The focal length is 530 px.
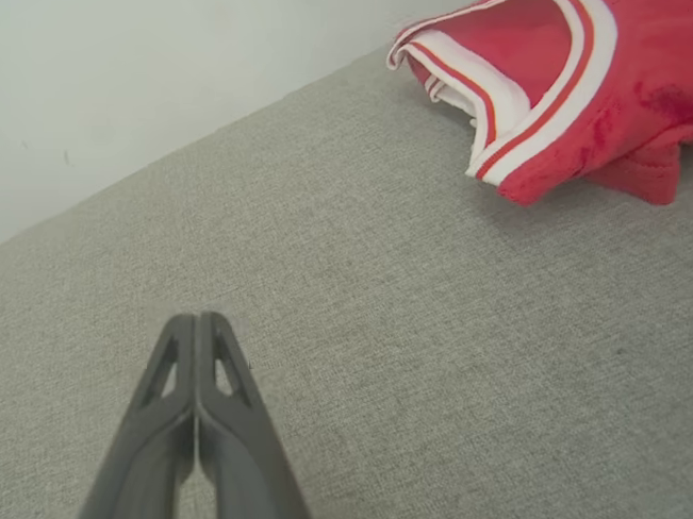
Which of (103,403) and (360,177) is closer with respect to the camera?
(103,403)

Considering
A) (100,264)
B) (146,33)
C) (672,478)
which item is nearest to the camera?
(672,478)

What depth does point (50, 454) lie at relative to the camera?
0.201 m

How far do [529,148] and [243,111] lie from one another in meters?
0.461

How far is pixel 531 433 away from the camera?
176 millimetres

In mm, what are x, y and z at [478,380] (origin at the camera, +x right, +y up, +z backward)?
(44, -41, -191)

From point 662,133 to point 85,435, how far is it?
25.2cm

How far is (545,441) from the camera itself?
173 millimetres

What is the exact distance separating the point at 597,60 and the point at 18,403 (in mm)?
292

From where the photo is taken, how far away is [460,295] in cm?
21.9

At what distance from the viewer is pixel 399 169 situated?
29.1 cm

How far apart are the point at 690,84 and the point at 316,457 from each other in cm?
18.3

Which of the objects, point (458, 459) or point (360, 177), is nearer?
point (458, 459)

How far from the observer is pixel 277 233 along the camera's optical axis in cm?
27.7

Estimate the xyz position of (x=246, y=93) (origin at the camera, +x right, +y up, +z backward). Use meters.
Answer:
(-0.115, 0.192, -0.613)

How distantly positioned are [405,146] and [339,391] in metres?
0.160

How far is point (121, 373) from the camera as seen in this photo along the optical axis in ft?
0.743

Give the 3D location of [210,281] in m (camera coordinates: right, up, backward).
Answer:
(-0.068, -0.010, -0.260)

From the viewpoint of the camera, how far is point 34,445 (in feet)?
0.676

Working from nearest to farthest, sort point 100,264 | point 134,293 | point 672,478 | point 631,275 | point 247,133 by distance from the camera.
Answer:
point 672,478 < point 631,275 < point 134,293 < point 100,264 < point 247,133

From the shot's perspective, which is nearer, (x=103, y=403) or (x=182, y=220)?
(x=103, y=403)

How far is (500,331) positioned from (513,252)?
39mm

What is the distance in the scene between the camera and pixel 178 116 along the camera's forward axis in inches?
23.49
